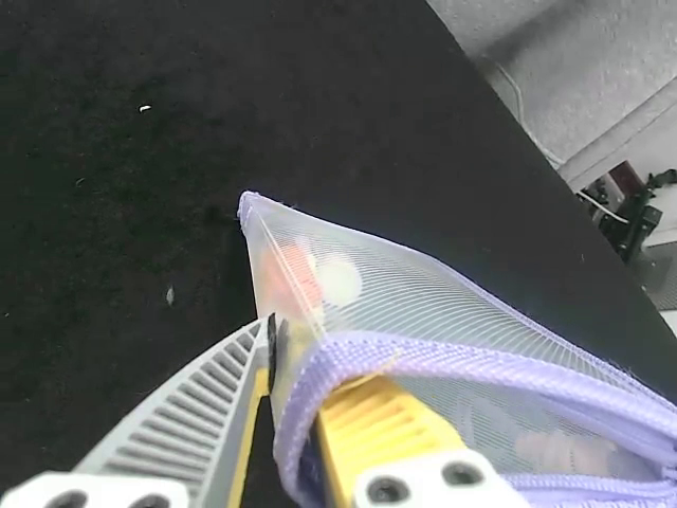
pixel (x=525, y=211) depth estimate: 40.9 cm.
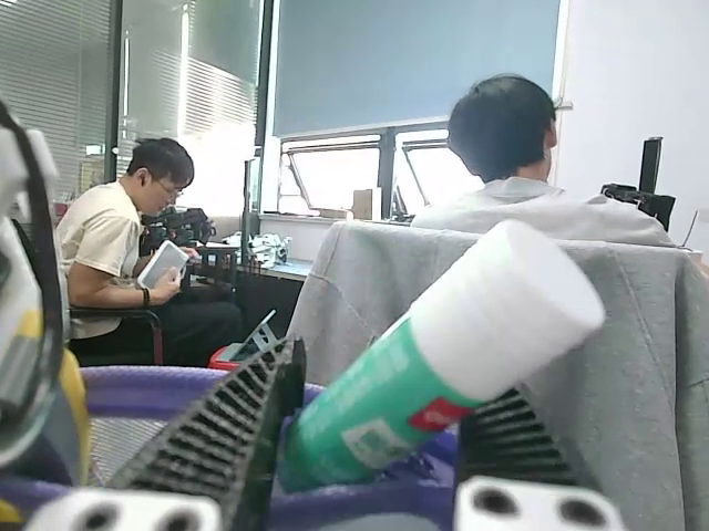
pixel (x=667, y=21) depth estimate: 219.8 cm.
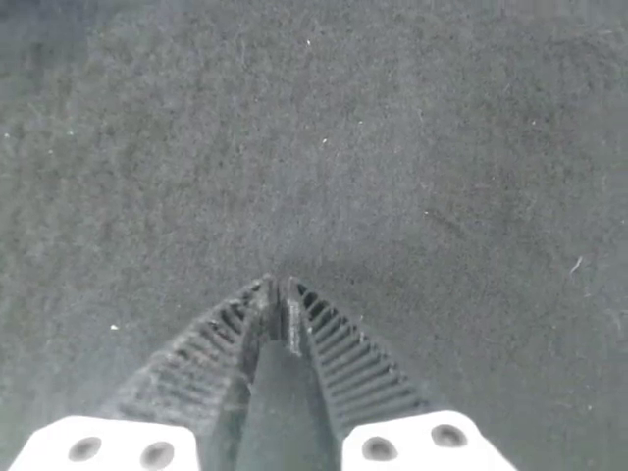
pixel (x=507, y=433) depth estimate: 14.8 cm.
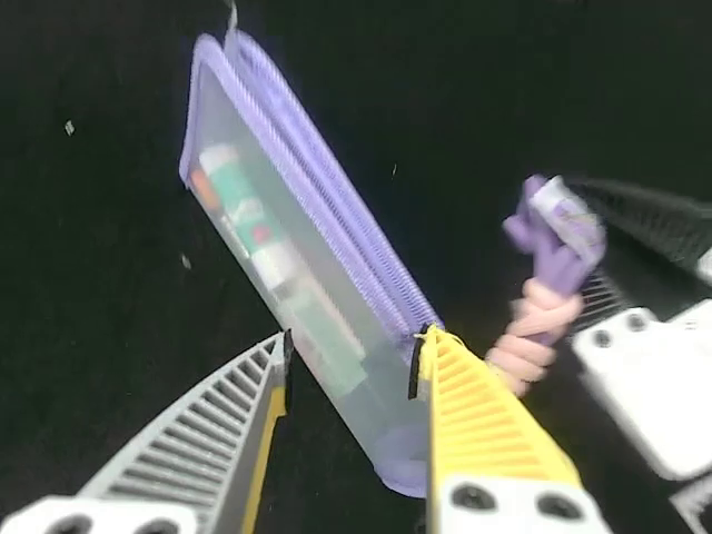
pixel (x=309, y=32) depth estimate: 35.8 cm.
